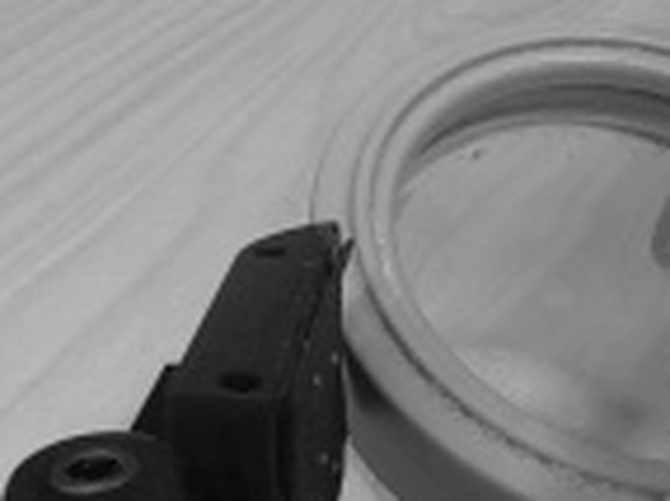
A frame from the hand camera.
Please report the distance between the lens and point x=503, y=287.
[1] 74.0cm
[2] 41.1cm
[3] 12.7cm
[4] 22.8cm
4
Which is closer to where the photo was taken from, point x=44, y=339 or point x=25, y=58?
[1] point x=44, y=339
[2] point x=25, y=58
1
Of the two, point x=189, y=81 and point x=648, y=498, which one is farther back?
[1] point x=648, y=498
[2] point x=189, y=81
2
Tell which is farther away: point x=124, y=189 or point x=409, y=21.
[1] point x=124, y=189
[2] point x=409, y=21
2
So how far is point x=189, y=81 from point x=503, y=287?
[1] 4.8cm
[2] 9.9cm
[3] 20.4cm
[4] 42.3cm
2
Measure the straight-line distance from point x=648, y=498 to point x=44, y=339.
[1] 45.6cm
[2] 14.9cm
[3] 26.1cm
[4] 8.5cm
2
